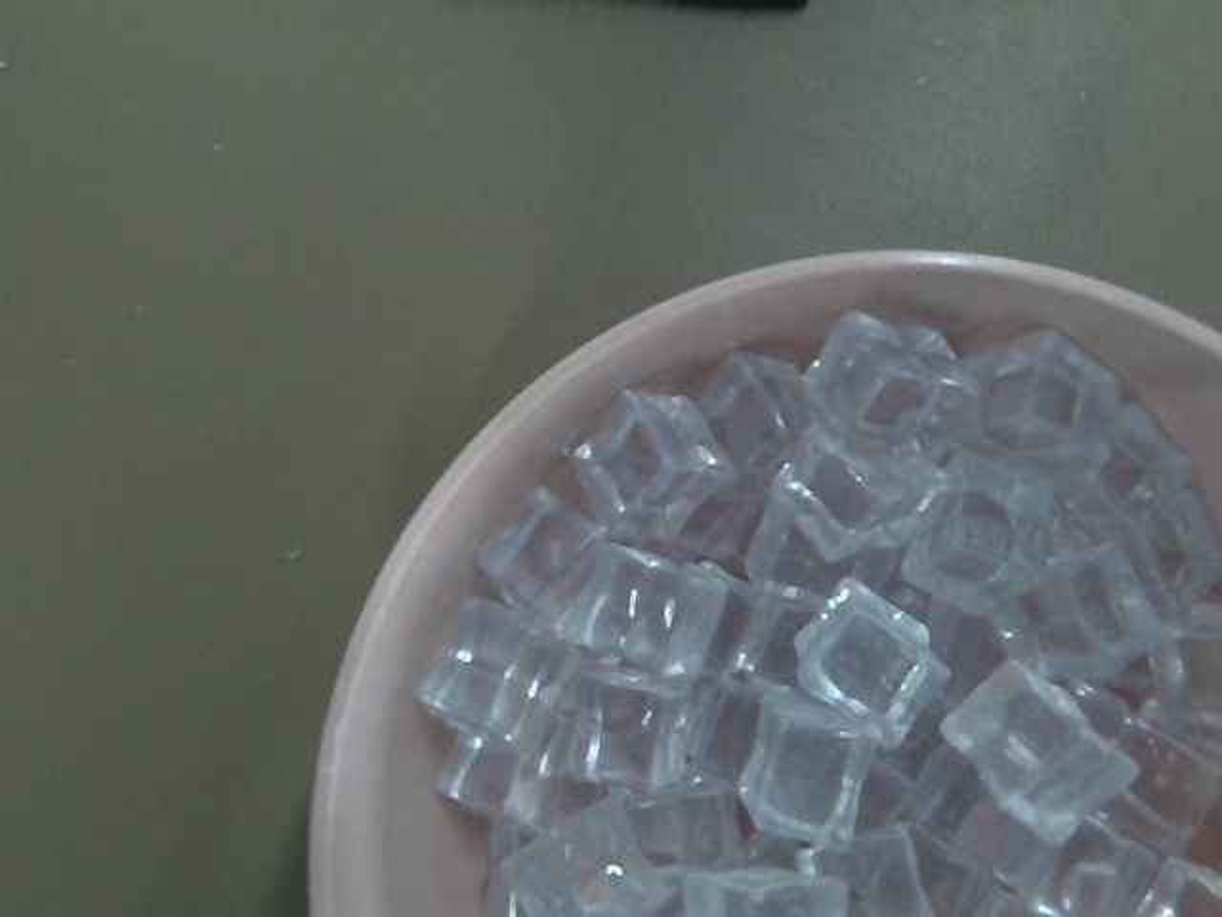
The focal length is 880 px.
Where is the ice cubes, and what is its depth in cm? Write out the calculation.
Location: (841, 652)
Opposite edges: (810, 621), (927, 700)
Apparent span = √((927 − 810)² + (700 − 621)²) = 141 px
Actual span ≈ 2.7 cm
Depth = focal length × actual span / apparent span = 880 × 2.7 / 141 = 16.9 cm
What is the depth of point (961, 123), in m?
0.257
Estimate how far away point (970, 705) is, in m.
0.168
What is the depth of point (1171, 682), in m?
0.165
